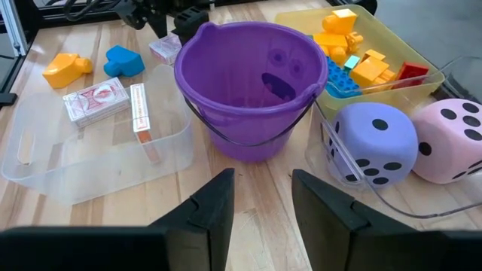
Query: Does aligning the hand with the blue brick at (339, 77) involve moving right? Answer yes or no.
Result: yes
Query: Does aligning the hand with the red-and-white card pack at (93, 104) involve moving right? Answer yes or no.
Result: no
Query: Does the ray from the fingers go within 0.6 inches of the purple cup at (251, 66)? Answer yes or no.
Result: no
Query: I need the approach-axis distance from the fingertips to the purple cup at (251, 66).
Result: That'd be 27.0 centimeters.
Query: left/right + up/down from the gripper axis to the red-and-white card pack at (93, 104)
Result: Move 24.9 centimeters left and 3.3 centimeters down.
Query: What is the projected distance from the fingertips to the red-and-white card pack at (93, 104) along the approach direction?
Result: 28.7 centimeters forward.
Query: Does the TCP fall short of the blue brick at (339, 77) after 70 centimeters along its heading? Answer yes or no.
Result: no
